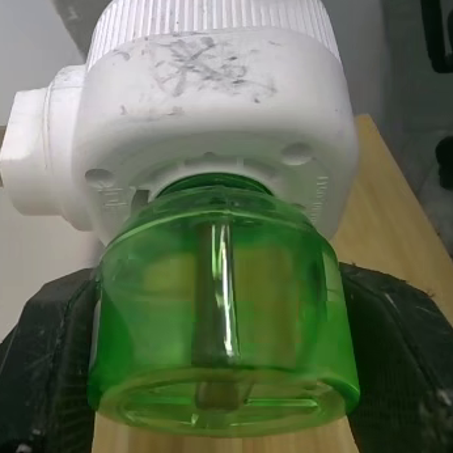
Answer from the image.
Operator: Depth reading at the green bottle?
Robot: 2.7 inches
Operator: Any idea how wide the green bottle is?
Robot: 1.5 inches
